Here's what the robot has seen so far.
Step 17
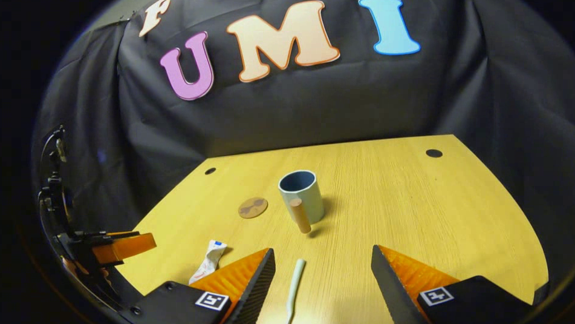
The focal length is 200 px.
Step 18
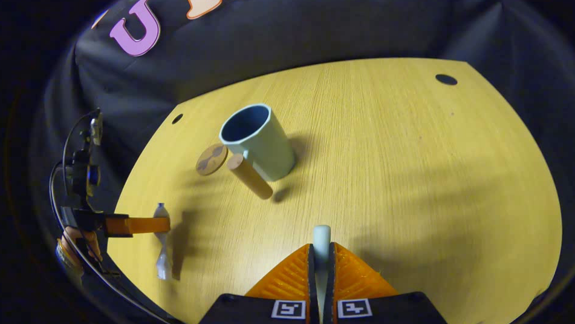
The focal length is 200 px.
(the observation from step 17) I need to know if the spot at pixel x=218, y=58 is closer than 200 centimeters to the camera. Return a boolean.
true

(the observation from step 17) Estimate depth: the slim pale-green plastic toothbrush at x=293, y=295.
Roughly 23.7 centimeters.

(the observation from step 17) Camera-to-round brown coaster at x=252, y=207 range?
Looks like 49.4 centimeters.

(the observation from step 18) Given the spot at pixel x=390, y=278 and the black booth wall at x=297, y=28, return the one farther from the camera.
The black booth wall at x=297, y=28 is the more distant one.

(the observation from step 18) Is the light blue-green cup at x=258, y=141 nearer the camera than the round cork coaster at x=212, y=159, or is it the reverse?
Going with the light blue-green cup.

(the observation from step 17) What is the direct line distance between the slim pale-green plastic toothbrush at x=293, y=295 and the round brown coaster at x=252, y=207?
About 29.0 centimeters, straight-line.

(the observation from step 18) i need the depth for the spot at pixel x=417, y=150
22.8 centimeters from the camera.

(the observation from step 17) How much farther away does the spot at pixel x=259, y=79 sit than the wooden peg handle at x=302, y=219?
The spot at pixel x=259, y=79 is 33.4 centimeters farther back.

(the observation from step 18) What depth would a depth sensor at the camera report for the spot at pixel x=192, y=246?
The depth is 27.6 centimeters.

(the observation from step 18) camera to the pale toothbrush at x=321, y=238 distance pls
Depth: 13.1 centimeters.

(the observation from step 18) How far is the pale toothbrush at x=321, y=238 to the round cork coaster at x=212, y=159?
My estimate is 31.9 centimeters.

